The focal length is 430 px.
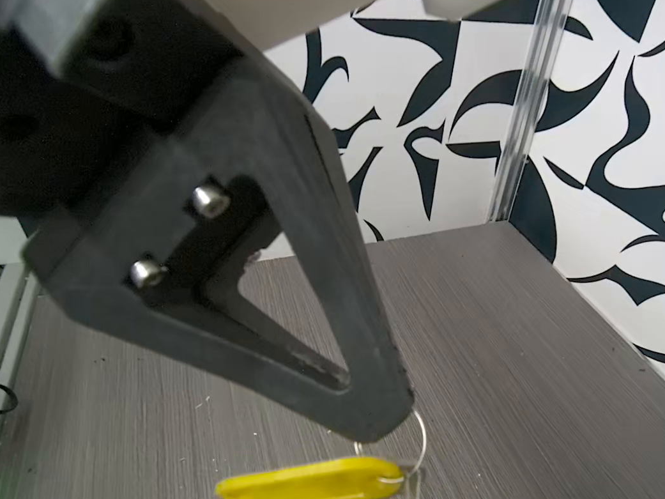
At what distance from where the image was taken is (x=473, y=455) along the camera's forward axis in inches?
15.87

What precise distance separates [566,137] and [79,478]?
2.412 ft

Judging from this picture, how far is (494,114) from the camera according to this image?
71.9 cm

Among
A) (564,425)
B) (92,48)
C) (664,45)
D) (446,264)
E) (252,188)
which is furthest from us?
(446,264)

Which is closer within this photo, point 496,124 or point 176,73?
point 176,73

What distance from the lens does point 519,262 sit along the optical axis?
26.01 inches

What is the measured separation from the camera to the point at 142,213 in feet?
0.330

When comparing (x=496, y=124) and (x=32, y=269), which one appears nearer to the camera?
(x=32, y=269)

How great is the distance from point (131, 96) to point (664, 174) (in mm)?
615

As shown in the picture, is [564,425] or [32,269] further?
[564,425]

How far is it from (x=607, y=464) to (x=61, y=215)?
49.2 cm

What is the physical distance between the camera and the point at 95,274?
10.5 cm

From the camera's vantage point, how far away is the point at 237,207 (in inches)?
4.21

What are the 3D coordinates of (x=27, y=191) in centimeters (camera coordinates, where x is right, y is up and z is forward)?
(-5.7, 0.9, 9.6)

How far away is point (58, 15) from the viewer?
0.073m

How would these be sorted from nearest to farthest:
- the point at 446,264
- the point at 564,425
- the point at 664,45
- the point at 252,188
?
1. the point at 252,188
2. the point at 564,425
3. the point at 664,45
4. the point at 446,264

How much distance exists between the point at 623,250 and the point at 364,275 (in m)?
0.611

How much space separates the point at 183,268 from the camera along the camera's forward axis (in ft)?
0.361

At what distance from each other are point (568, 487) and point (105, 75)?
0.466m

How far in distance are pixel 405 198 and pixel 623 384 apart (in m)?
0.443

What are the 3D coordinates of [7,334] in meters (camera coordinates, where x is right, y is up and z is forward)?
(-0.361, -0.096, 0.560)

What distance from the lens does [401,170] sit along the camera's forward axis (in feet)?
2.391

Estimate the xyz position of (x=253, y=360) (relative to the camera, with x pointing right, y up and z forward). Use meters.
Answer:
(-0.018, -0.025, 0.106)
